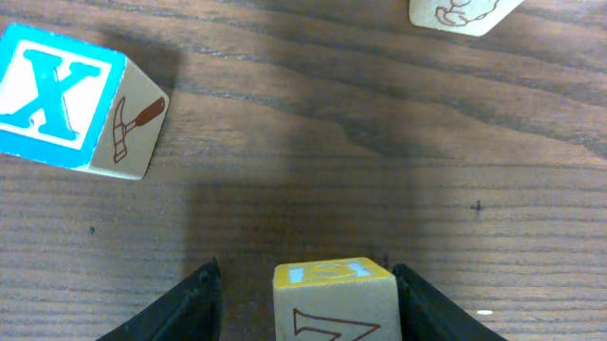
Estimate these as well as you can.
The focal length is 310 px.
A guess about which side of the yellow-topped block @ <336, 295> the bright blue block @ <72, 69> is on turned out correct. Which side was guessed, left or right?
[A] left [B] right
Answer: [A]
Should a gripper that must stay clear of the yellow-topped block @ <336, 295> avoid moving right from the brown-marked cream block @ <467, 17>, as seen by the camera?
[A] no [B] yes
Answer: [A]
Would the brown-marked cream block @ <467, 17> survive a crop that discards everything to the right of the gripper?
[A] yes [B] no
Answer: [B]
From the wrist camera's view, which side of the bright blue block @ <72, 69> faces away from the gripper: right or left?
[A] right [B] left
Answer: [B]
